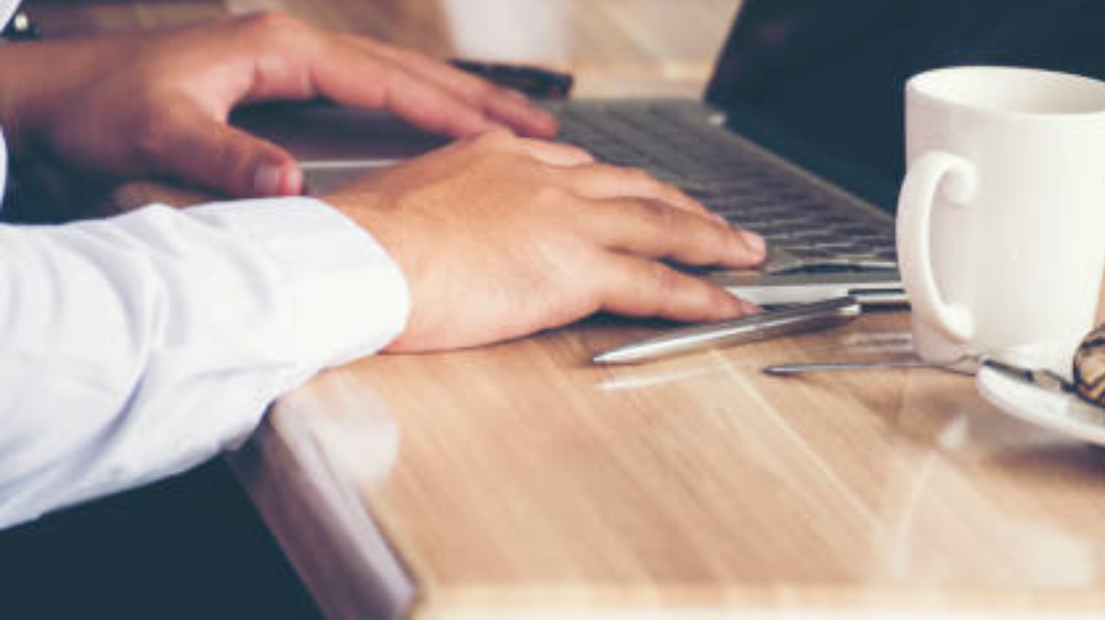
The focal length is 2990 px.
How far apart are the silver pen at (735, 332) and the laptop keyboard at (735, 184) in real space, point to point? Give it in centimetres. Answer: 18.2cm
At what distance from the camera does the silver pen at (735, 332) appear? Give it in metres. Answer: 1.068m
